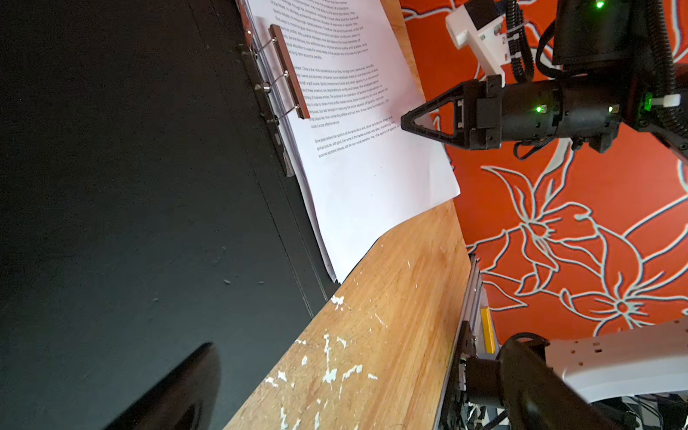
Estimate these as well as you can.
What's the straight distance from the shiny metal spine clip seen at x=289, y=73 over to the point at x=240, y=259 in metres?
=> 0.133
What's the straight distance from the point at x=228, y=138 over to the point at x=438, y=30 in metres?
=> 0.587
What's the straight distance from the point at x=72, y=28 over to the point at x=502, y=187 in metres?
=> 0.711
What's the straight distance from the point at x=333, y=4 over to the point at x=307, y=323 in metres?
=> 0.324
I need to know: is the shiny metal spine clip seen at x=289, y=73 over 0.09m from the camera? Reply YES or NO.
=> YES
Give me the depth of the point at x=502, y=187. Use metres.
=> 0.647
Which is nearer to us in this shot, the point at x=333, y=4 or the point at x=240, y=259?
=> point at x=240, y=259
